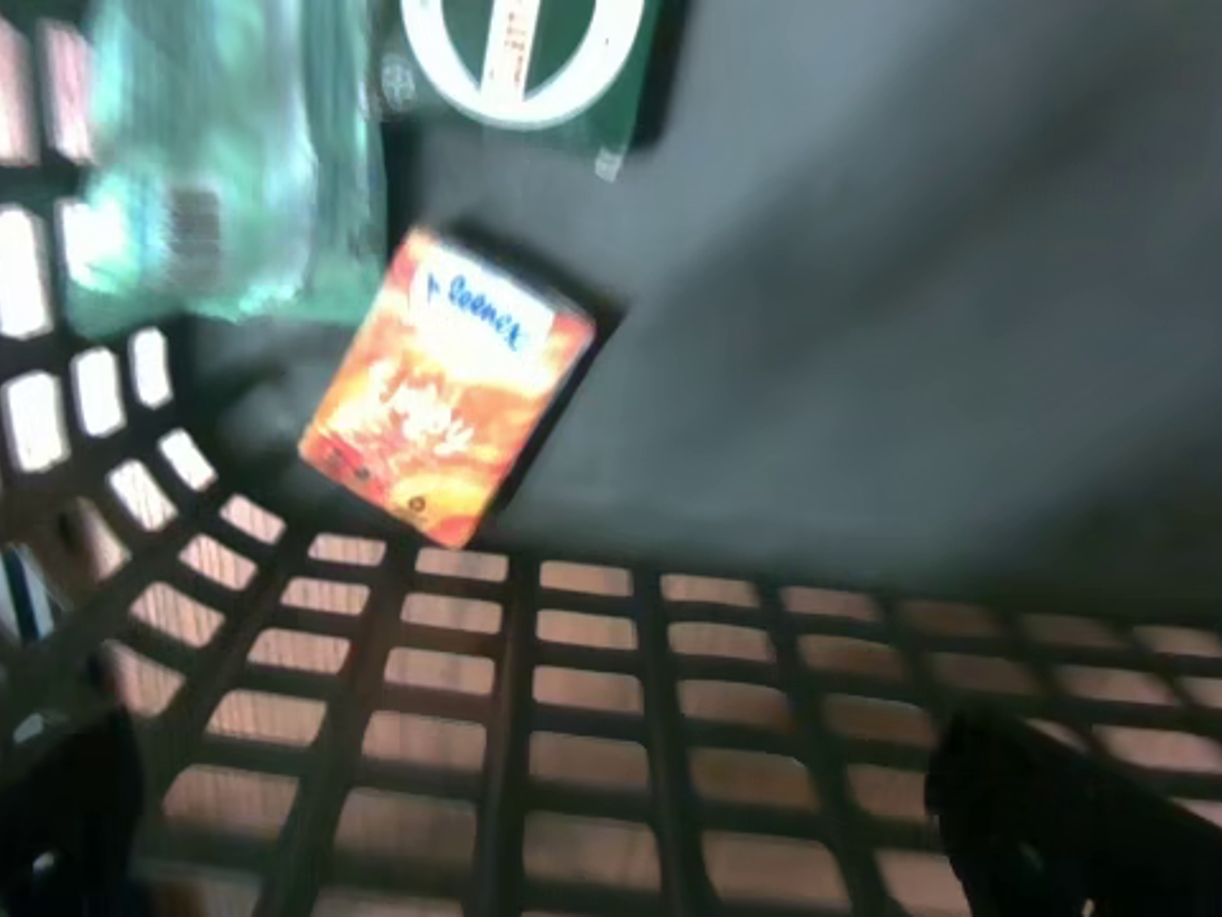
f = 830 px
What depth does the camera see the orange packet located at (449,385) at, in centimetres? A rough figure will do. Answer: about 22 centimetres
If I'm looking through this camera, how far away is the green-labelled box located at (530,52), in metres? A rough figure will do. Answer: about 0.19 metres
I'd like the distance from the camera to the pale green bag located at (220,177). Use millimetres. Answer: about 186 millimetres
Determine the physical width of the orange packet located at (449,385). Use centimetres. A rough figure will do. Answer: about 5 centimetres
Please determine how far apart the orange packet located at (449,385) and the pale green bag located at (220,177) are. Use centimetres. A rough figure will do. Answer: about 7 centimetres
